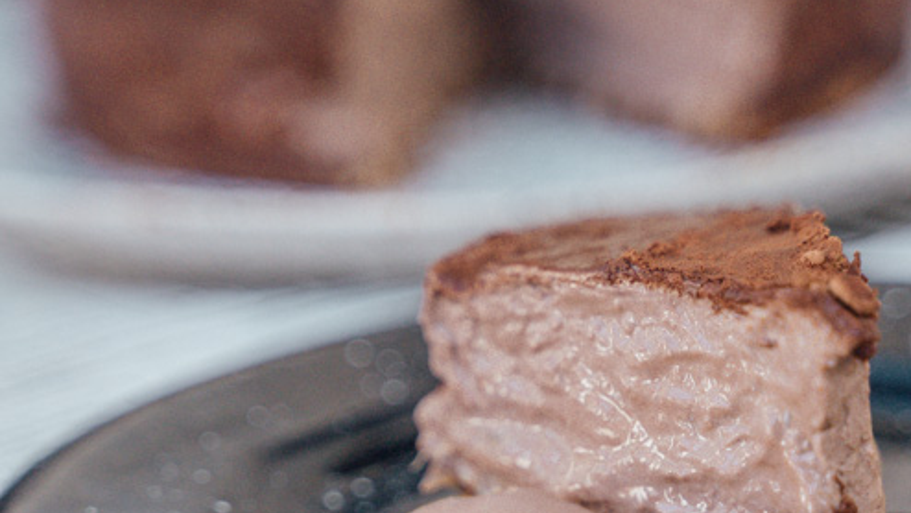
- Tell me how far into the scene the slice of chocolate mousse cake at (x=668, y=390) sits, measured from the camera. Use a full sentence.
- By my estimate, the slice of chocolate mousse cake at (x=668, y=390) is 406 millimeters from the camera.
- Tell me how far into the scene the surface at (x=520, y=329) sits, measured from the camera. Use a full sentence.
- By my estimate, the surface at (x=520, y=329) is 416 millimeters from the camera.
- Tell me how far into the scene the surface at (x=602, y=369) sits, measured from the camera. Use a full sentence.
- By my estimate, the surface at (x=602, y=369) is 411 millimeters from the camera.
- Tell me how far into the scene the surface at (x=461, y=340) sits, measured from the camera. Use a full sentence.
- By my estimate, the surface at (x=461, y=340) is 423 millimeters from the camera.
